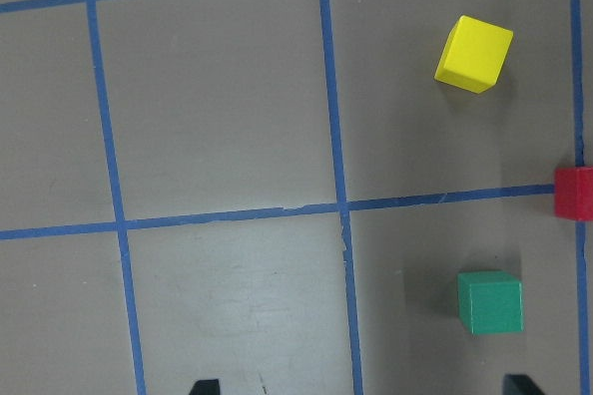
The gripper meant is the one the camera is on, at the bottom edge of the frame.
Q1. depth from camera for the yellow cube seen at x=475, y=49
Reply in plain English.
A1. The camera is separated from the yellow cube seen at x=475, y=49 by 41.2 centimetres.

Q2. What 3D move, in the hand's own frame, puts the fingertips on the red block? Reply in plain English.
A2. Measured from the fingertips in the gripper frame, the red block lies 23.0 centimetres right, 5.2 centimetres up and 26.9 centimetres forward.

Q3. Relative to where the hand is now, is the yellow cube seen at x=475, y=49 left or right? Reply in plain English.
A3. The side of the gripper that the yellow cube seen at x=475, y=49 is on is the right.

